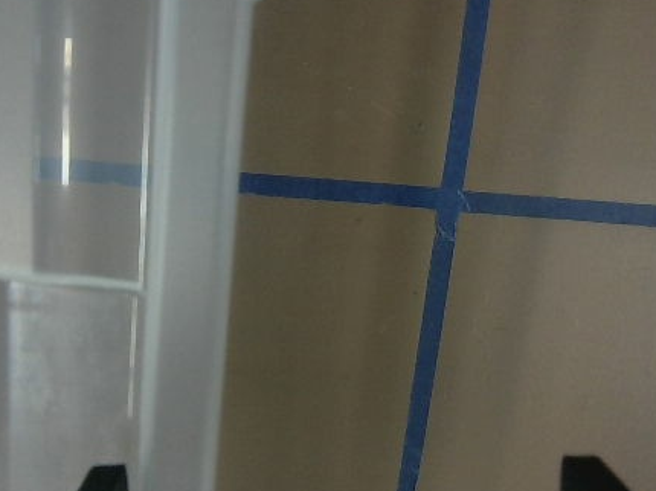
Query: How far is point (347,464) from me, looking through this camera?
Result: 36.3 cm
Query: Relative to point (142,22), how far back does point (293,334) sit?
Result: 4.8 cm
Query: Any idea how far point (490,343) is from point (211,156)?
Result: 15.9 cm
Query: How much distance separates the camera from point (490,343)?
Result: 34.6 cm
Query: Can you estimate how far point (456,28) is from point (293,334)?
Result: 15.7 cm
